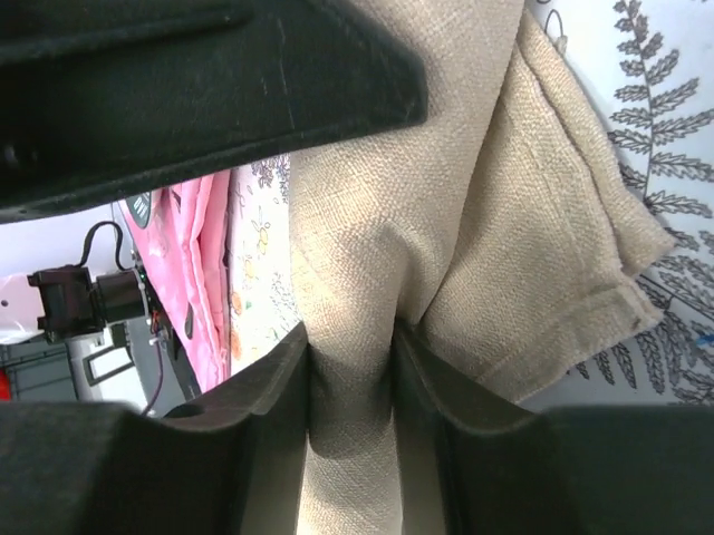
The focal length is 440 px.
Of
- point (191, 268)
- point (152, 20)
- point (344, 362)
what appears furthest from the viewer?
point (191, 268)

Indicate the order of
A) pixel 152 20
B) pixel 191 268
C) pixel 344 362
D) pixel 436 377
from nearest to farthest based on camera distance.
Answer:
pixel 152 20 → pixel 436 377 → pixel 344 362 → pixel 191 268

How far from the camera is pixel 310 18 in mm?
73

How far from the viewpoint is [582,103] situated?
0.090 m

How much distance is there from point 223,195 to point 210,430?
236 mm

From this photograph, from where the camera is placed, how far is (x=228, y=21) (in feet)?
0.236

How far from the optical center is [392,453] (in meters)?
0.134

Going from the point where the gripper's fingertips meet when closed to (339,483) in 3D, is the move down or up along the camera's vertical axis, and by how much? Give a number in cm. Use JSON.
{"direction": "down", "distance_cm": 4.5}

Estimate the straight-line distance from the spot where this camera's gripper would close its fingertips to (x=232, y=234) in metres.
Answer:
0.159

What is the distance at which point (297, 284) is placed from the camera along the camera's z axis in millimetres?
120

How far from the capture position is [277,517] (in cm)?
7.8

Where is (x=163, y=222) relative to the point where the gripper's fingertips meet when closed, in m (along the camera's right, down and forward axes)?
(-0.180, -0.066, 0.258)

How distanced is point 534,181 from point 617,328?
3.7cm

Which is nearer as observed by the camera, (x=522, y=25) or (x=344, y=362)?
(x=522, y=25)

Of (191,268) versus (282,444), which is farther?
(191,268)

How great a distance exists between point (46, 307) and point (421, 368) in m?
0.503

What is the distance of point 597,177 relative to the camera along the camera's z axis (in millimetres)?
91

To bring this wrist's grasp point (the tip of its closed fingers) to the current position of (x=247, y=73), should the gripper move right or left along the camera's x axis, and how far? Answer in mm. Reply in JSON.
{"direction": "left", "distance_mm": 18}

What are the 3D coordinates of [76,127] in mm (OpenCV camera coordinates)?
(-49, -25, 75)

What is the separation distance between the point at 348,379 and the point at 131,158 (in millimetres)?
74

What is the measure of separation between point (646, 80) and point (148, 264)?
50.2 centimetres

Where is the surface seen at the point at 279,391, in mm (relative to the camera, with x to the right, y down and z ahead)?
(-15, 23, 86)

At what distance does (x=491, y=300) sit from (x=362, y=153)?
2.04 inches

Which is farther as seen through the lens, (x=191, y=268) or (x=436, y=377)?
(x=191, y=268)

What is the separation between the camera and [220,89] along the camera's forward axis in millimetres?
77

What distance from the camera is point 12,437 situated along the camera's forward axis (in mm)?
33

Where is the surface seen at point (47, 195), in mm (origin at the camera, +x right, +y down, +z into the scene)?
(-53, -13, 74)
